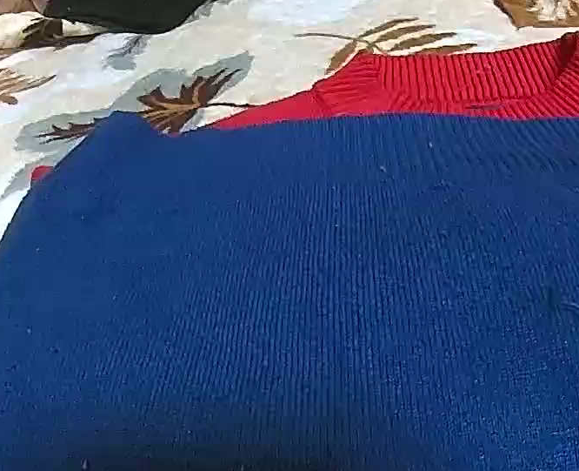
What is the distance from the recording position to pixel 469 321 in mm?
109

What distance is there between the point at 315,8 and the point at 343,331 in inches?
12.32

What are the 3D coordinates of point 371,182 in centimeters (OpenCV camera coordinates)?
(2.3, -1.5, 15.1)

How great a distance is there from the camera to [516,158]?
0.152 metres

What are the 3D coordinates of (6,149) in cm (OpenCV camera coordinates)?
(-16.8, -6.0, 29.0)

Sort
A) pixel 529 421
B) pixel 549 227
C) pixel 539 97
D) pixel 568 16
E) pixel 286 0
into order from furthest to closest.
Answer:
1. pixel 286 0
2. pixel 568 16
3. pixel 539 97
4. pixel 549 227
5. pixel 529 421

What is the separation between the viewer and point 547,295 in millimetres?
110

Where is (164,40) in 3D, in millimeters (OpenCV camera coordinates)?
(-92, -148, 375)

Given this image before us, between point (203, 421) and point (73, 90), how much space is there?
30.2 centimetres

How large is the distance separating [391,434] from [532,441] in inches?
1.10

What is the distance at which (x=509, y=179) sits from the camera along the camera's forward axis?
0.144 m

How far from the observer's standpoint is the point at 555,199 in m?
0.134

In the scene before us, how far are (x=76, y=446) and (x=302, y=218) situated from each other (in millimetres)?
80

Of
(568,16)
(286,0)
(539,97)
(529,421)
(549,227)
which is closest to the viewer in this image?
(529,421)

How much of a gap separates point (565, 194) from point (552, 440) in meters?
0.074

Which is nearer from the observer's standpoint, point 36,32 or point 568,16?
point 568,16

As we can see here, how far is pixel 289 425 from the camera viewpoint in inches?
3.94

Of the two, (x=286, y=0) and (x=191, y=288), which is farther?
(x=286, y=0)

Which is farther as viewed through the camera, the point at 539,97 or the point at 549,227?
the point at 539,97

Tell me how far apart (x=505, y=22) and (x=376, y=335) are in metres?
0.280

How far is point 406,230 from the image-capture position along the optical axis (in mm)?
133

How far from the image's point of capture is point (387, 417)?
0.098 m

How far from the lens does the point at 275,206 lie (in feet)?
0.492
